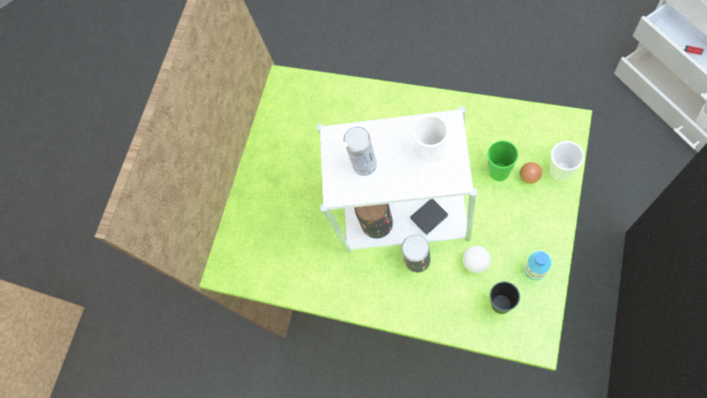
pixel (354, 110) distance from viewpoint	6 feet
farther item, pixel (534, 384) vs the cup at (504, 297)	pixel (534, 384)
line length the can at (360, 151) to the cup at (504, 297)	2 feet
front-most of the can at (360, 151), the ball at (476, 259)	the can
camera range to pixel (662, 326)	6 feet
